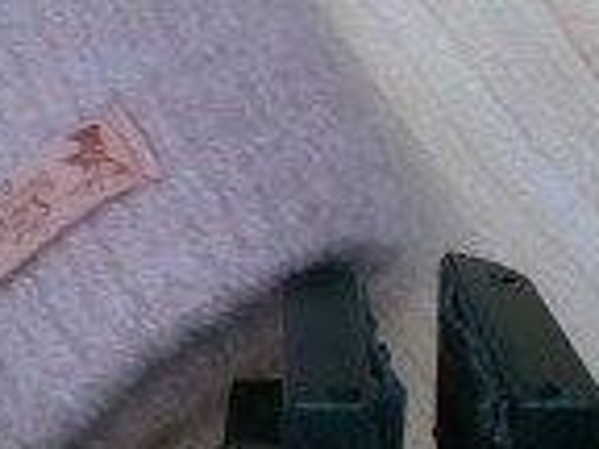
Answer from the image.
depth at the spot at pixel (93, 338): 4.4 in
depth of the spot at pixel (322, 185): 4.1 in
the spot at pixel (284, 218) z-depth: 4.0 in
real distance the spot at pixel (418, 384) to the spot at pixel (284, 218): 1.3 in
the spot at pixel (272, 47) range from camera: 5.1 in
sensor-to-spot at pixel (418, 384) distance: 4.6 in
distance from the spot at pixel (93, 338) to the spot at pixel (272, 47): 1.9 in
